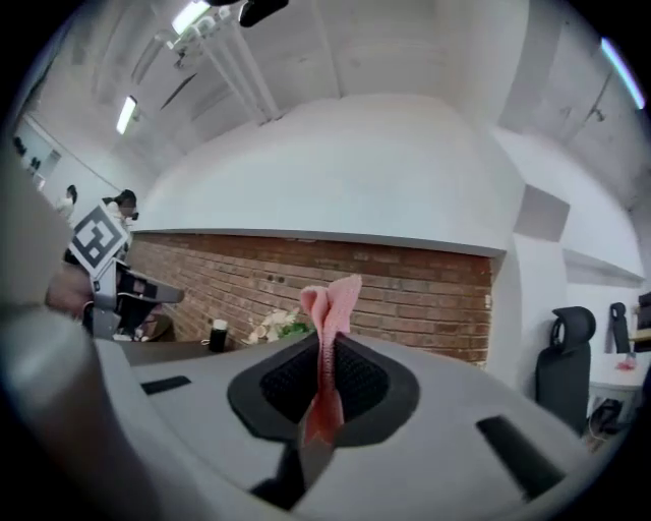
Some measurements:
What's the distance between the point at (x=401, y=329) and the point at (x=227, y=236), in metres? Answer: About 1.233 metres.
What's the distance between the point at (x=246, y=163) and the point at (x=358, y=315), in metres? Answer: About 1.377 metres.
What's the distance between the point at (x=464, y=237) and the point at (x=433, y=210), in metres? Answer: About 0.178 metres.
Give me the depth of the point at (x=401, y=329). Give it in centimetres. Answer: About 58.7 centimetres.
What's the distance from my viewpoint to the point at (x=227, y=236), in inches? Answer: About 40.0 inches.
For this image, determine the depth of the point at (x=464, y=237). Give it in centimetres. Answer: About 51.7 centimetres.
